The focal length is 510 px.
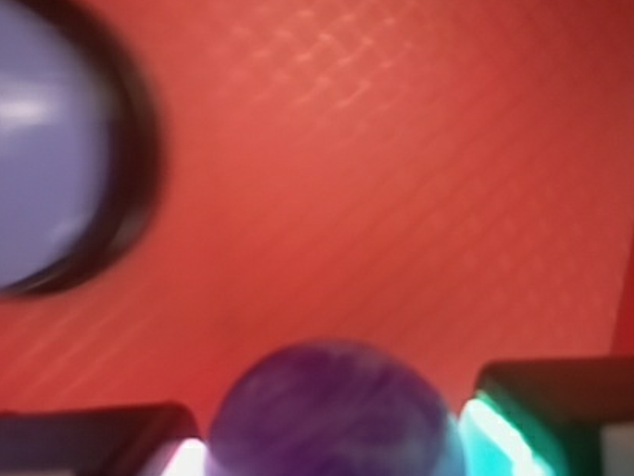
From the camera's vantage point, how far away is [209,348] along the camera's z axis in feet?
0.527

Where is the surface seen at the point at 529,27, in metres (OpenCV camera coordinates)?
(0.062, -0.062, 0.146)

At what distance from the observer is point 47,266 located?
0.124 meters

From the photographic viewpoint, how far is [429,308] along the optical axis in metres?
0.162

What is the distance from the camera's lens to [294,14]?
14.2 centimetres

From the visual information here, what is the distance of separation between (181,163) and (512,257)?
0.106m

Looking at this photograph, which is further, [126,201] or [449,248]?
[449,248]

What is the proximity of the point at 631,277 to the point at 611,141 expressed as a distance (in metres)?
0.046

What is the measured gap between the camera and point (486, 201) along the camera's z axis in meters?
0.156

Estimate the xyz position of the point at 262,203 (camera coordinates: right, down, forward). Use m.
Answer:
(-0.016, -0.010, 0.152)

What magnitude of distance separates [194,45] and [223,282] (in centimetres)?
6.8

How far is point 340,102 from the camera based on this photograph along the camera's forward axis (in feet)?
0.485

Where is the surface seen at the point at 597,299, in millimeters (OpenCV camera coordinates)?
(94, 20, 165)

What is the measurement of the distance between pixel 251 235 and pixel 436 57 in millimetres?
75

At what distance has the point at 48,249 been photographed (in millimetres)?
120

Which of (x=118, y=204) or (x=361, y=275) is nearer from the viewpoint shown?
(x=118, y=204)

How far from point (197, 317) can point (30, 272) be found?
5.1cm

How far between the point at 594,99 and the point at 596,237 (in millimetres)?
43

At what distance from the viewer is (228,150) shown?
149 mm

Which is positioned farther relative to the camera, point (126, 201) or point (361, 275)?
point (361, 275)

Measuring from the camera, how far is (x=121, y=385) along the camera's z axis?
162 mm
